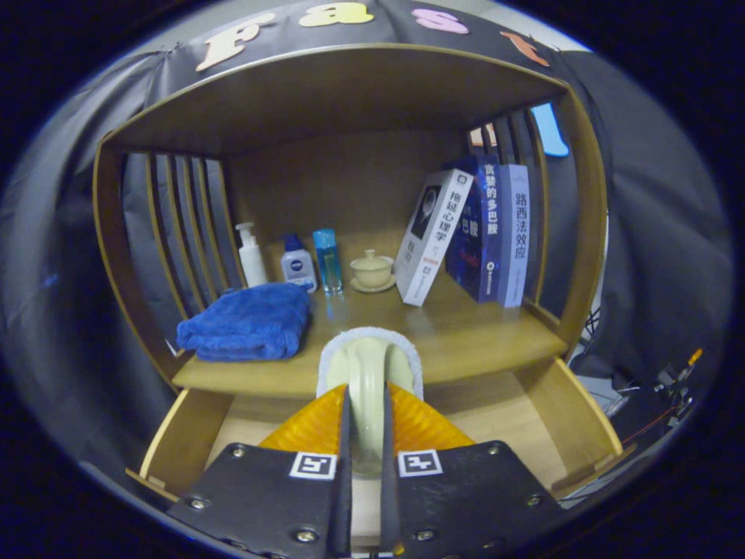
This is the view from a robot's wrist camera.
**Question:** A tray lid slides in from the camera's right side. Which is hidden first: the leaning books or the bottles near (296, 260)?
**Answer:** the leaning books

**Question:** If a text caption were centered exactly between the leaning books and the bottles near (296, 260), on which side of the caption would the leaning books be: right or left?
**Answer:** right

